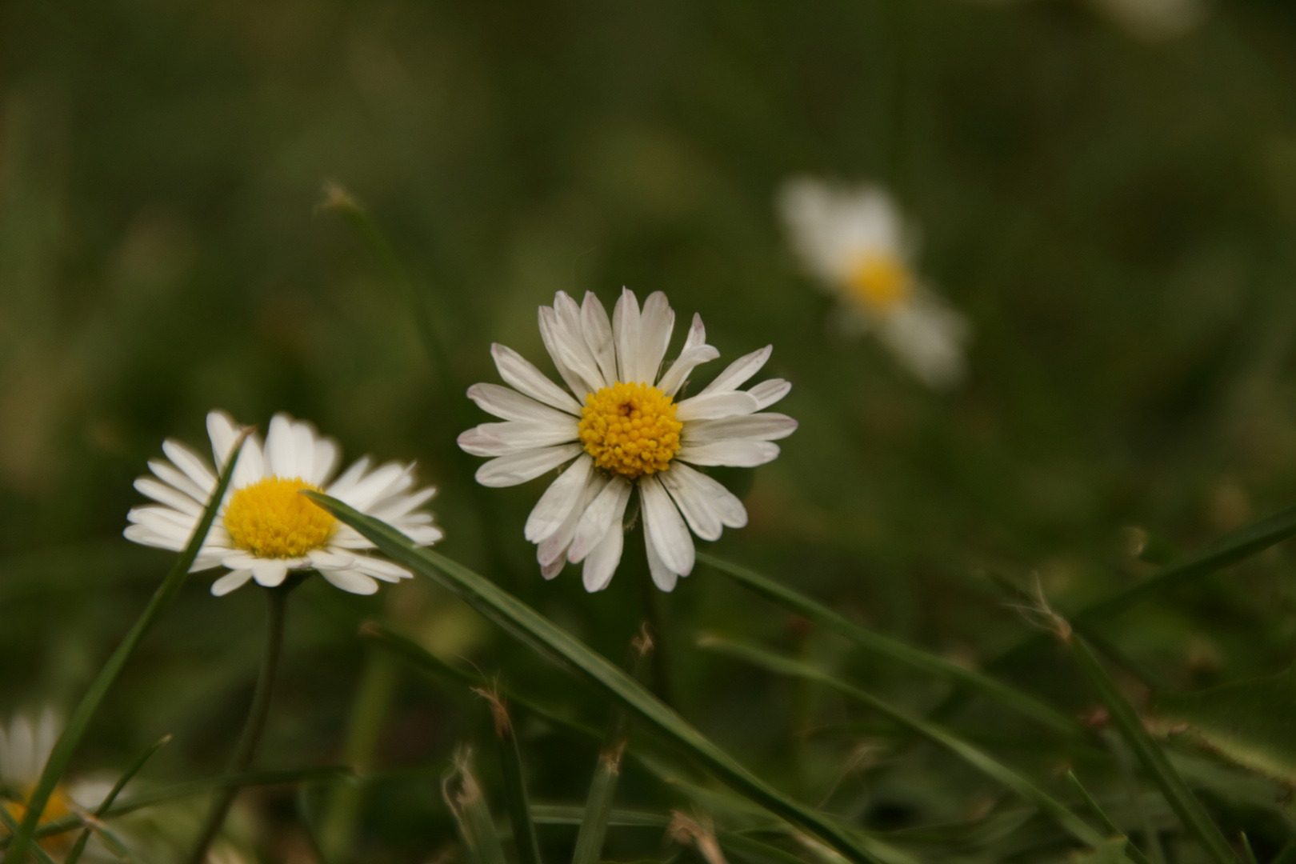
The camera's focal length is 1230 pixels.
Q1. How wide is the daisy flower at (622,434), so I know how far to open the claw in centimeters?
A1. It's about 2.1 cm across.

